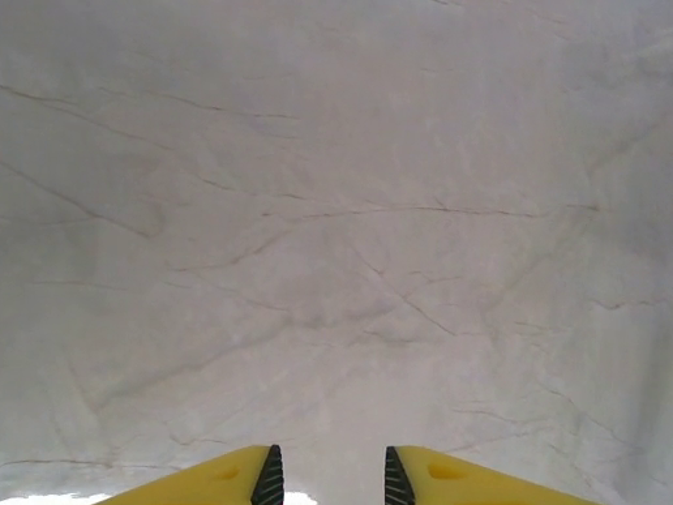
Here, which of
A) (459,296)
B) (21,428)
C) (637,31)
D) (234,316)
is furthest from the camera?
(637,31)

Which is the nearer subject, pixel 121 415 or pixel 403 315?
pixel 121 415

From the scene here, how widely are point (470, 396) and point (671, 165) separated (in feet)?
0.60

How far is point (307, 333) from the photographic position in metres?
0.18

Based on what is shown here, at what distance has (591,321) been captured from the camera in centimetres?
25.5

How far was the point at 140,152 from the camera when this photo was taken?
149mm

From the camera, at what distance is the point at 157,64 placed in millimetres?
151

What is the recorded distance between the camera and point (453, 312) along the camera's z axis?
0.21m

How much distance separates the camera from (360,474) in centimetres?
18.8

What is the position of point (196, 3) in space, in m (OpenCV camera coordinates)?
(-0.042, -0.075, 0.156)

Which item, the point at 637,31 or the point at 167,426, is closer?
the point at 167,426

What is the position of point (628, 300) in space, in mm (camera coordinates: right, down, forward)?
(154, 26, 270)

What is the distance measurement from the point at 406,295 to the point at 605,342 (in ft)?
0.43

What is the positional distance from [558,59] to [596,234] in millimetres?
85

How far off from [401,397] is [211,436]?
7.4 centimetres

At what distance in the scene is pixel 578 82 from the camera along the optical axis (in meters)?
0.25

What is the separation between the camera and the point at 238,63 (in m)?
0.16

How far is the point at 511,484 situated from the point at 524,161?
0.599 ft

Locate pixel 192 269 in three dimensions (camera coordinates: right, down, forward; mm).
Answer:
(-44, 5, 156)

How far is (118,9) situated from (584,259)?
223 mm

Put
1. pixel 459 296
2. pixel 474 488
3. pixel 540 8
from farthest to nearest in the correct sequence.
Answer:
1. pixel 540 8
2. pixel 459 296
3. pixel 474 488

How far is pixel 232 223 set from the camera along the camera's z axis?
0.16m

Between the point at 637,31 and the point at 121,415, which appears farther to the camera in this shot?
the point at 637,31
